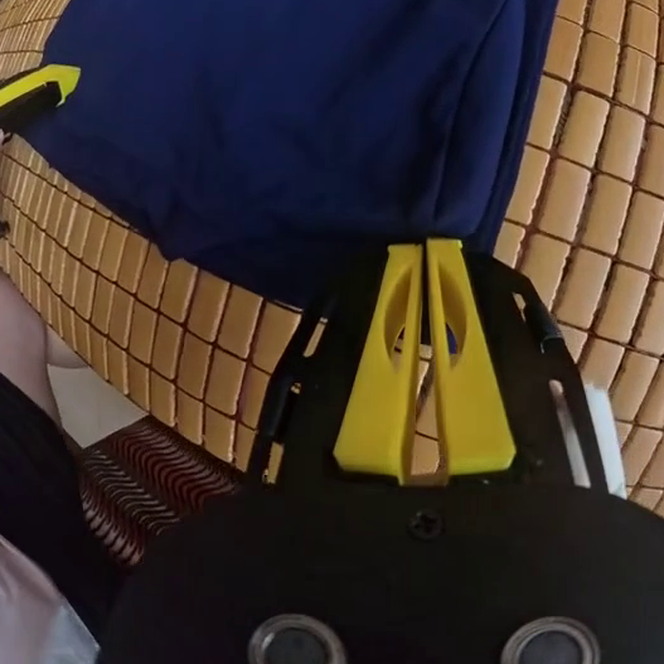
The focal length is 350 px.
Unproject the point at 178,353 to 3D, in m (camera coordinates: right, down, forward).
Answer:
(-0.106, 0.018, 0.243)

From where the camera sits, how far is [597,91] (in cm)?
12.4

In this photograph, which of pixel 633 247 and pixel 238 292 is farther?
pixel 238 292

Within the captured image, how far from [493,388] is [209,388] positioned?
20.7 centimetres

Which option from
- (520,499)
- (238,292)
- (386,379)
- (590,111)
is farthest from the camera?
(238,292)

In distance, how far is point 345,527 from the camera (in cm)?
5.3

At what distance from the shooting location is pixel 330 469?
67mm

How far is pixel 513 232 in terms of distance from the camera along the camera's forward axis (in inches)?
6.27

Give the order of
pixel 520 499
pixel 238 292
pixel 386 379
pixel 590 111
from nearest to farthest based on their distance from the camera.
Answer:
pixel 520 499
pixel 386 379
pixel 590 111
pixel 238 292

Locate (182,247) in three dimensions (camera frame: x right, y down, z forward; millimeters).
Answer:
(-94, -47, 210)

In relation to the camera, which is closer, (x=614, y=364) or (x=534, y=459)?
(x=534, y=459)

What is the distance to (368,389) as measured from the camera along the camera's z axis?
76 mm

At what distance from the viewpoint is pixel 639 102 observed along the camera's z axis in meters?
0.116

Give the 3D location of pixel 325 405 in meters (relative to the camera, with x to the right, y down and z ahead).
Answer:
(-0.002, 0.015, 0.076)

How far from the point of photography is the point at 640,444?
160 mm

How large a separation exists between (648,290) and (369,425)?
7.12 inches

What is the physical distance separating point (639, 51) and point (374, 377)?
23.9 centimetres

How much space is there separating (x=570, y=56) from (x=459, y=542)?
0.228 meters

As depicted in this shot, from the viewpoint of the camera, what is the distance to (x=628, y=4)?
99mm

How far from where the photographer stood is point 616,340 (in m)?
0.153

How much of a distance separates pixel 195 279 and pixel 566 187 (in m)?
0.229

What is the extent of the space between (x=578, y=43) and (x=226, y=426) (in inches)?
12.98

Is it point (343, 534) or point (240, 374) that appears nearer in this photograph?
point (343, 534)
